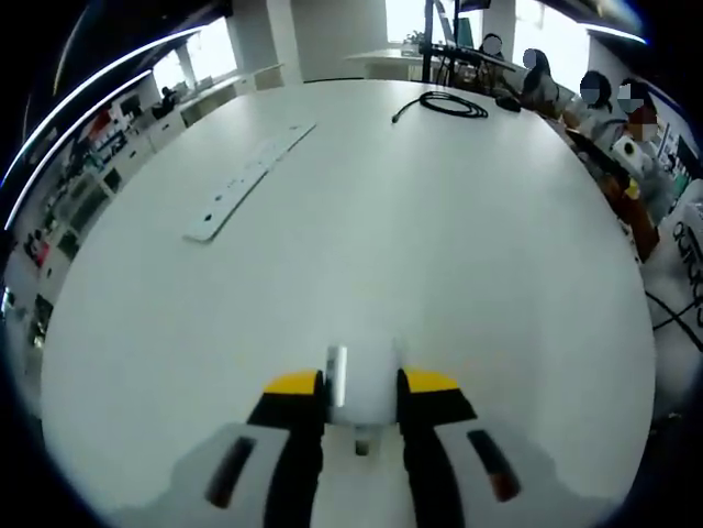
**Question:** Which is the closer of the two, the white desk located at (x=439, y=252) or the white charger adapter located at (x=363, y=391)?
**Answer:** That's the white charger adapter.

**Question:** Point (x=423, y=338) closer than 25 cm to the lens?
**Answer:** Yes

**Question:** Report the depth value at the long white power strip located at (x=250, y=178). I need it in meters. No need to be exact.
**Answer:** Approximately 0.27 m.

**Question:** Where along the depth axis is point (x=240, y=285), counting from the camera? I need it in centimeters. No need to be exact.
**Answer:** It's 18 cm away.

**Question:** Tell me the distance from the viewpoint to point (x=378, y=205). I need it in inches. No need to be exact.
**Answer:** 9 in or so.

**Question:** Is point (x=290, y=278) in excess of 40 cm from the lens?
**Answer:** No

